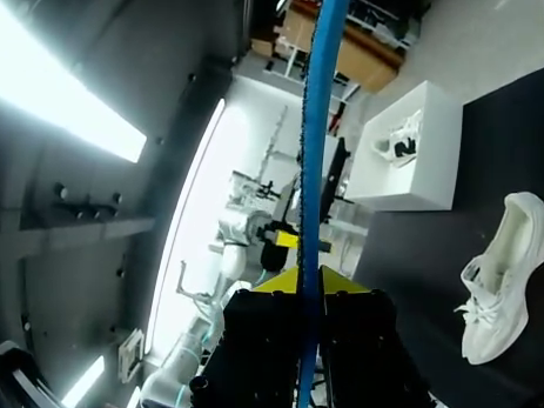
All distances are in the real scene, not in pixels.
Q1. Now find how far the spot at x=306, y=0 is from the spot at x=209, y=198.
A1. about 389 cm

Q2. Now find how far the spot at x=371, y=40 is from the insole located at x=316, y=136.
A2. about 360 cm

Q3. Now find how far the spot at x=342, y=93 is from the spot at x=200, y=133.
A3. about 309 cm

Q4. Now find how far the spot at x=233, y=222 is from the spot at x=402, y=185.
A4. about 54 cm

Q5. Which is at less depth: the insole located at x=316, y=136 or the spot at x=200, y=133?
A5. the insole located at x=316, y=136

